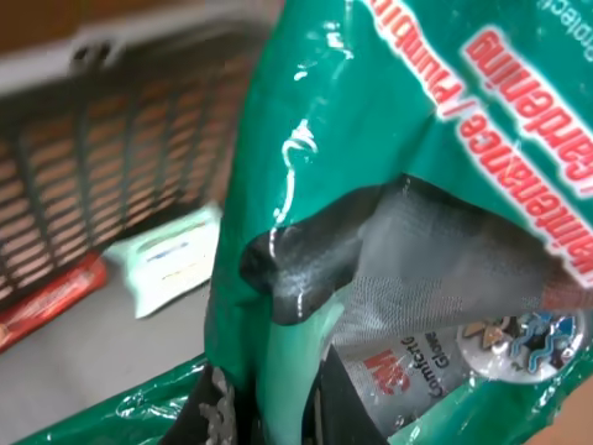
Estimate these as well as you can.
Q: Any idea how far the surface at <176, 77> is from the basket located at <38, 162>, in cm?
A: They're about 10.2 centimetres apart.
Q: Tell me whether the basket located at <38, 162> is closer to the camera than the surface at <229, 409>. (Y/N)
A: N.
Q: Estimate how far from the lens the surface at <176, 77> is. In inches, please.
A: 10.5 inches or so.
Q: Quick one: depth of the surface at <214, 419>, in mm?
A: That's 62 millimetres.
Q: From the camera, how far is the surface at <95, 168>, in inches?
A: The depth is 11.3 inches.
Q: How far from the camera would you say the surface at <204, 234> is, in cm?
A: Close to 43.0 centimetres.
